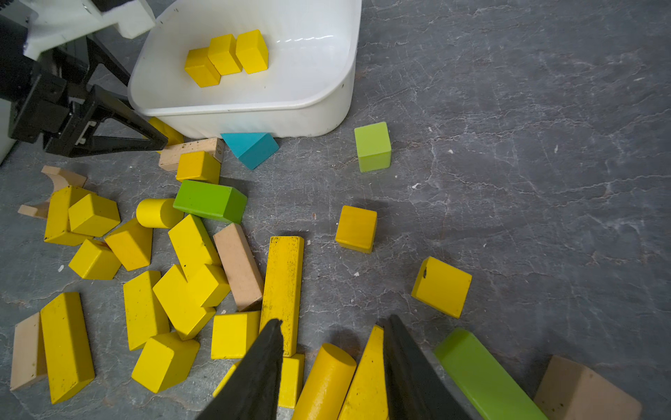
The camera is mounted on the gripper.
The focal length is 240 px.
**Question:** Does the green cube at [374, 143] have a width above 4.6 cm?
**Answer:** no

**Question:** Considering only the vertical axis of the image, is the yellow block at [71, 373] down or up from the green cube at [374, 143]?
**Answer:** down

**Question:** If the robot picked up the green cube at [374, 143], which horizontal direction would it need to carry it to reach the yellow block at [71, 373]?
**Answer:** left

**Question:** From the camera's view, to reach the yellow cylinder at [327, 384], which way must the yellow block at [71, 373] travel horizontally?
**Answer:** right

